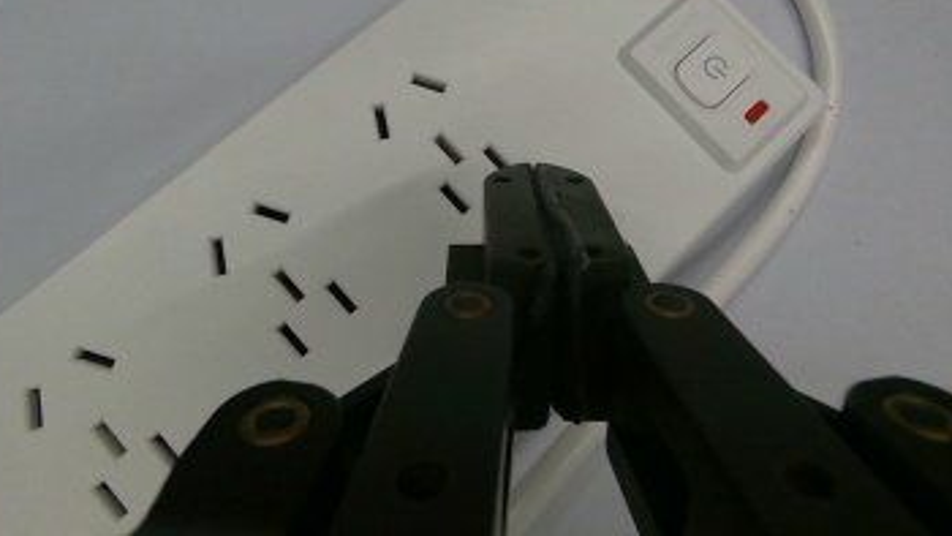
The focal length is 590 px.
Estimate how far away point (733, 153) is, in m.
0.132
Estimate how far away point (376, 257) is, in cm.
12.4
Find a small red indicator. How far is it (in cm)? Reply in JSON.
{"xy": [757, 110], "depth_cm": 13.4}
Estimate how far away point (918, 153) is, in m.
0.163
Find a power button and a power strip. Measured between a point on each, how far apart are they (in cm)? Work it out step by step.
Power button: at (714, 66), depth ≈ 13.4 cm
Power strip: at (569, 55), depth ≈ 13.6 cm
Gap across the image ≈ 3.3 cm
Depth gap = 13.6 - 13.4 = 0.2 cm
Total distance = √(gap across the image² + depth gap²) = √(3.3² + 0.2²) = 3.3 cm
